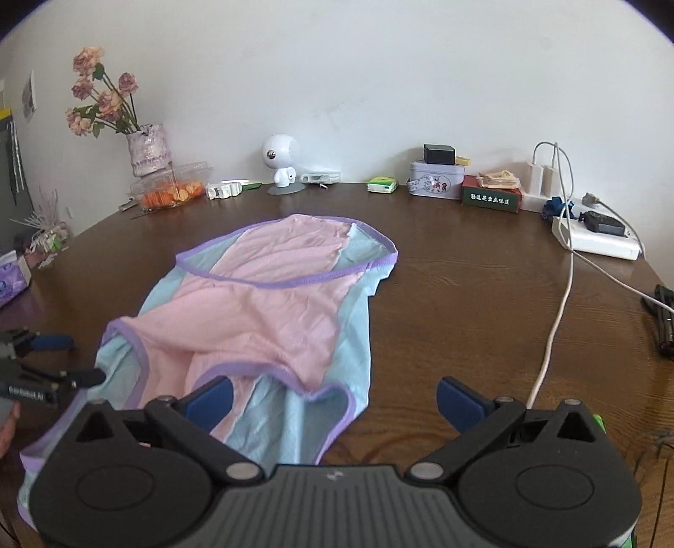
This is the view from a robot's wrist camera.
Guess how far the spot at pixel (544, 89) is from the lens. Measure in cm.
Roughly 38.7 cm
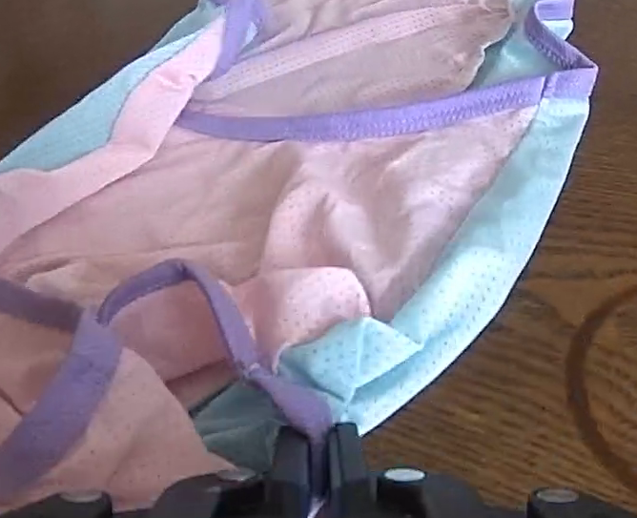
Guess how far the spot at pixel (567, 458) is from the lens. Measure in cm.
Roughly 16.1 cm
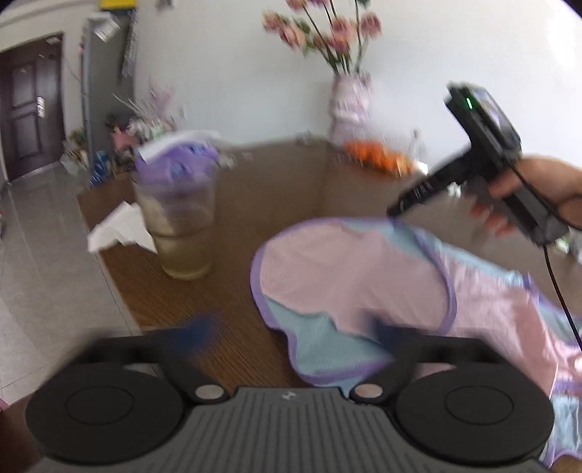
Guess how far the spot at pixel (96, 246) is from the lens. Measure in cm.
Roughly 33.3 cm
